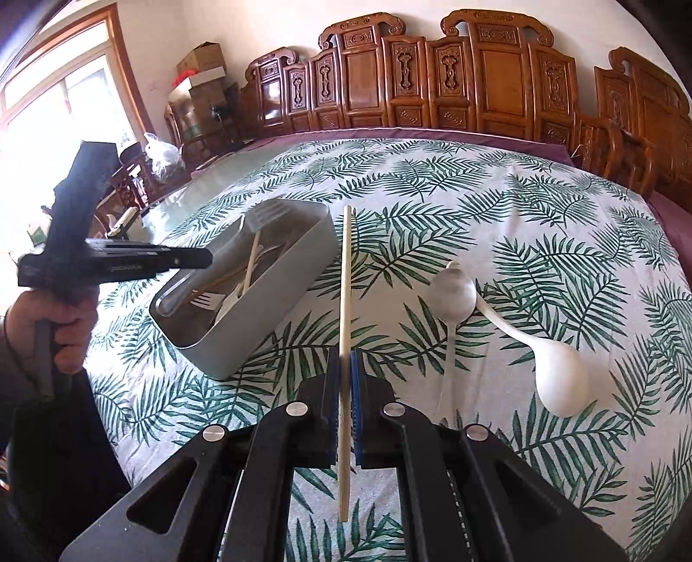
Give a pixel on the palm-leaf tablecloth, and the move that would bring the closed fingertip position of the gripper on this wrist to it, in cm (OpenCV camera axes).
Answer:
(519, 215), offset (23.1, -13.7, 15.9)

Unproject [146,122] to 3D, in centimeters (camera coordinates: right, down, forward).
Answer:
(-160.4, -137.9, 137.1)

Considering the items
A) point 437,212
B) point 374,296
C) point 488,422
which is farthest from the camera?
point 437,212

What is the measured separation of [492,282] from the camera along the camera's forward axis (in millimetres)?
227

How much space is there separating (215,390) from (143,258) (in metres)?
0.130

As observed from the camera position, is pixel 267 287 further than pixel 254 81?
No

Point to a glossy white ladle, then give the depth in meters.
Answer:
[558, 378], 0.130 meters

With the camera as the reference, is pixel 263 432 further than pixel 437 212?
No

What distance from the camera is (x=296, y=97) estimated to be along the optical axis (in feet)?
4.321

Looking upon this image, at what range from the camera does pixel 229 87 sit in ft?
4.912

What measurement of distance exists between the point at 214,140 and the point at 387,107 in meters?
1.230

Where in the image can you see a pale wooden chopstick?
(345, 280)

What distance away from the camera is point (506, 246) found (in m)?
0.254

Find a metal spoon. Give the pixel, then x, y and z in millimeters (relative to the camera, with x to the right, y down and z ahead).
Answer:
[452,298], at (94, 5, 218)

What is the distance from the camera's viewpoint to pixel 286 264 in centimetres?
23.4

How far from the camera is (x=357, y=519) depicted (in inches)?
4.76

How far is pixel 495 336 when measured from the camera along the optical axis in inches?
7.42

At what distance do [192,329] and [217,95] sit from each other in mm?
2105

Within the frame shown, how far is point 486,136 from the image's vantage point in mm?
839

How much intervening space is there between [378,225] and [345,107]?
1.280 metres

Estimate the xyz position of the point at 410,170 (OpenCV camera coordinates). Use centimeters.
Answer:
(11.8, -21.6, 42.9)
